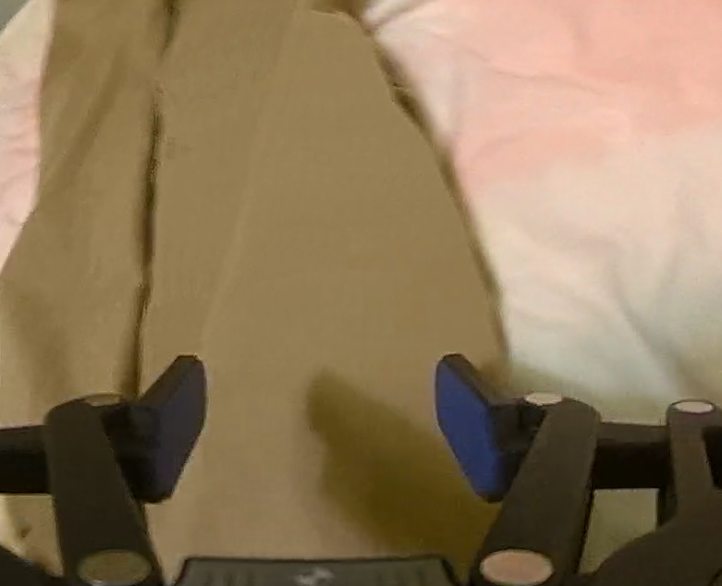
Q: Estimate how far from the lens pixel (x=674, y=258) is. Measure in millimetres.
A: 179 mm
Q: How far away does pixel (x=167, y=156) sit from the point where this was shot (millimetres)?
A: 319 mm
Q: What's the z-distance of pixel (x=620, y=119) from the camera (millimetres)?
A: 199 mm
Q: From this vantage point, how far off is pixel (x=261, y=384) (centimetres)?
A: 22 cm
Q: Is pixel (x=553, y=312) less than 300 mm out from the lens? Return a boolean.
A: true
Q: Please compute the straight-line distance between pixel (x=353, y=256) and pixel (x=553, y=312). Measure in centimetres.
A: 7 cm
